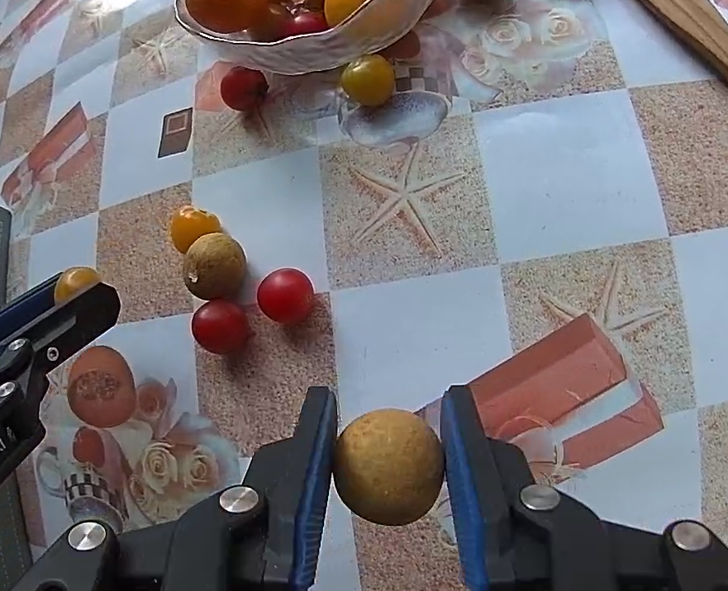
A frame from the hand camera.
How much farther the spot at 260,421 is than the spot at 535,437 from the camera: 1.3 in.
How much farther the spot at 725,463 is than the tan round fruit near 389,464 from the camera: 1.7 in.
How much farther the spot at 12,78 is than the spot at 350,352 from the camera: 4.5 in.
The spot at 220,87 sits 8.3 in from the camera.
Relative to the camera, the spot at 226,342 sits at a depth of 7.6 in.
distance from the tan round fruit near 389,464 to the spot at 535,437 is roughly 3.5 in
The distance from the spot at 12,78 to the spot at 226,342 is 12.4 in.
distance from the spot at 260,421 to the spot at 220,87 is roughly 5.8 in
